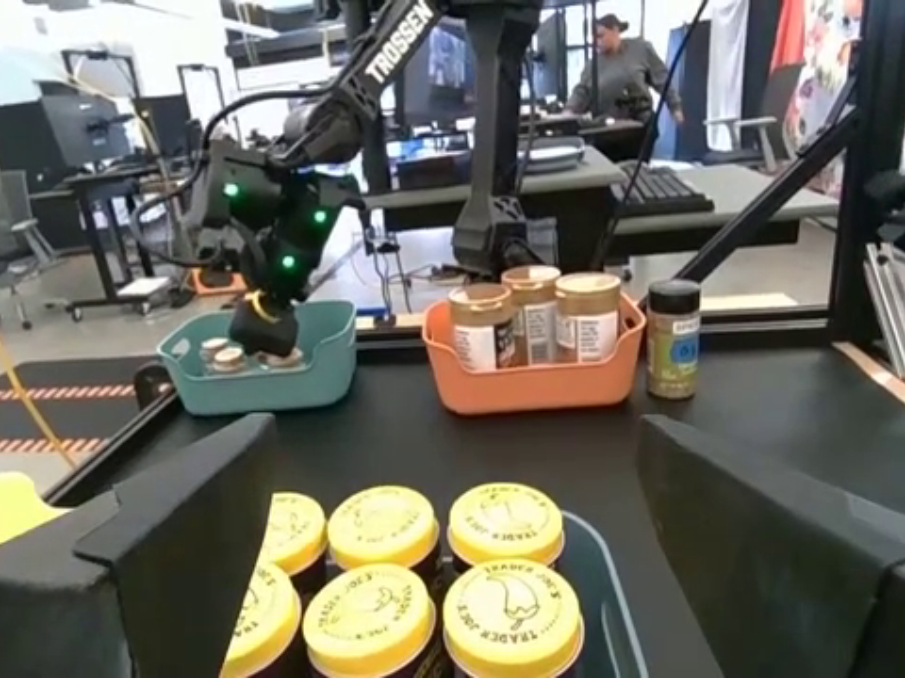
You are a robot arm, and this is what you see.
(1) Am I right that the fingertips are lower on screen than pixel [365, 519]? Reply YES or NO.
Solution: NO
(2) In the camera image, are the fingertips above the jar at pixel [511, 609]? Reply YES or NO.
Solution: YES
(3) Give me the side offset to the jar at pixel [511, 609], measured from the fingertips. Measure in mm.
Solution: Right 28 mm
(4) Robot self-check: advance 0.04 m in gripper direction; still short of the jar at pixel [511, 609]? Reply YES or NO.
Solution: YES
